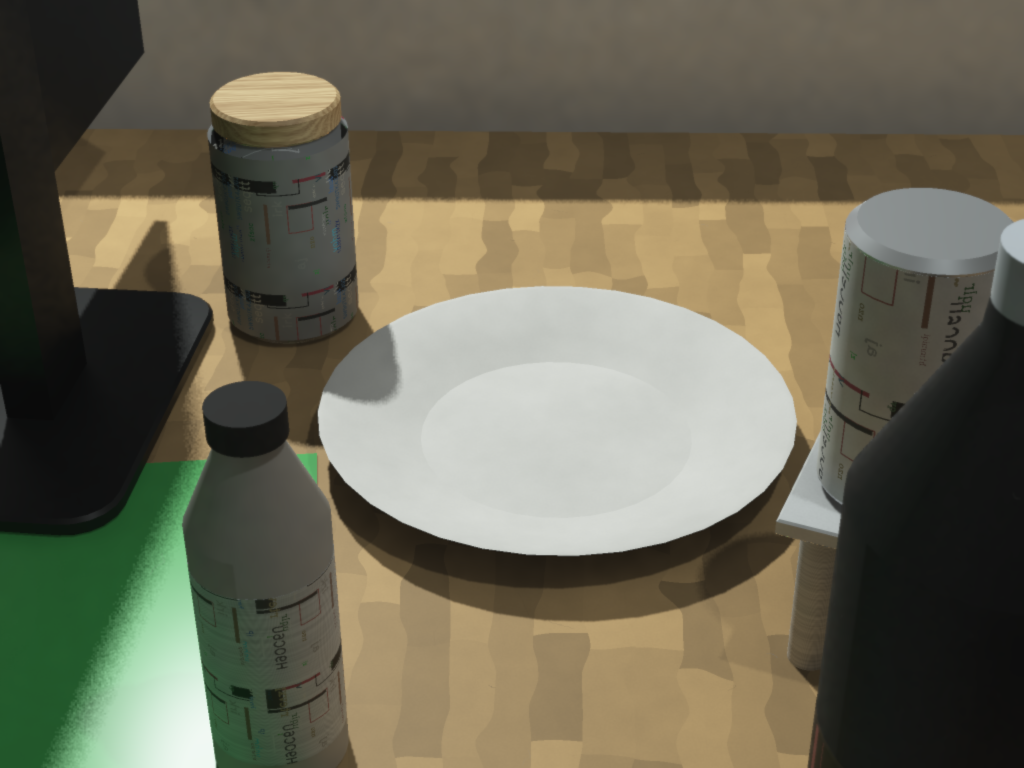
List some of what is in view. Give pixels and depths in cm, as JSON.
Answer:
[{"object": "bottle", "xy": [264, 590], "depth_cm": 61.2}]

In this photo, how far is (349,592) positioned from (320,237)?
0.230 metres

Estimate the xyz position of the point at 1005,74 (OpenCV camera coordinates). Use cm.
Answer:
(34.1, -21.4, 116.0)

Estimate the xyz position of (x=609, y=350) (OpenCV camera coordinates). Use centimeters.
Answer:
(5.4, -1.9, 93.2)

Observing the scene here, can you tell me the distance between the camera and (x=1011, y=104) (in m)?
1.172

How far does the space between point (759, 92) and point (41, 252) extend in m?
0.543

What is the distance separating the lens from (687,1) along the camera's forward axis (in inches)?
44.72

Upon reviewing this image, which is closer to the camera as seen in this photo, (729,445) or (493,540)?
(493,540)

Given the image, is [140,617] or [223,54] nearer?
[140,617]

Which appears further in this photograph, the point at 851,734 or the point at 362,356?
the point at 362,356

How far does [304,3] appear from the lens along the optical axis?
3.750ft

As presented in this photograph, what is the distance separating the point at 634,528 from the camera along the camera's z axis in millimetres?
790

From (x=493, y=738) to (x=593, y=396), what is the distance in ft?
0.834

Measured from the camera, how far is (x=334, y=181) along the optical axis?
0.910m

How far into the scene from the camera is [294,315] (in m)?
0.937

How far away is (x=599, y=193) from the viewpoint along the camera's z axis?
43.71 inches

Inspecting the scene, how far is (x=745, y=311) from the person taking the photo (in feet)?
3.223

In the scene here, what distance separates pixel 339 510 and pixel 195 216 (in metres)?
0.333
